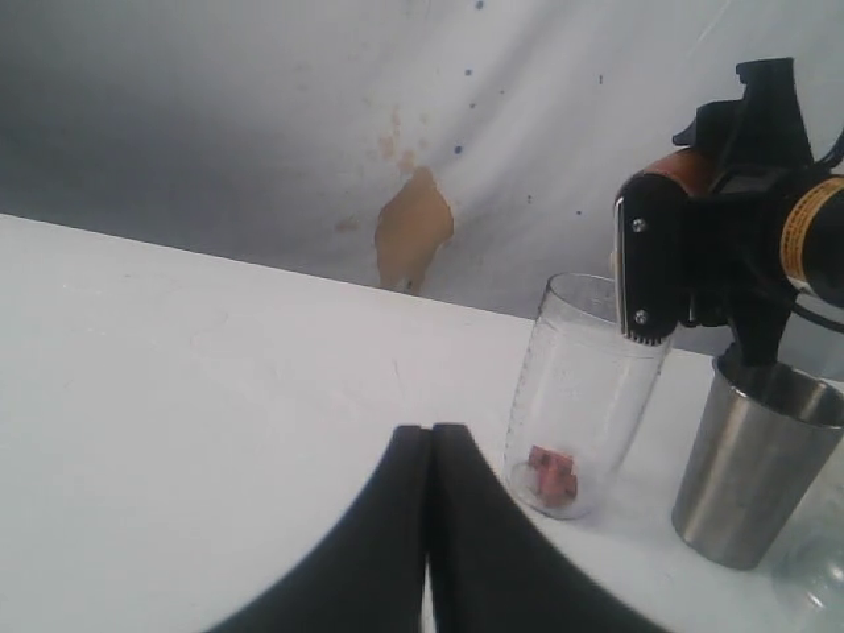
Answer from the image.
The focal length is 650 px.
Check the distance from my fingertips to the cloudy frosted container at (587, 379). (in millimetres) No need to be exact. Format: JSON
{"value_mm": 292}
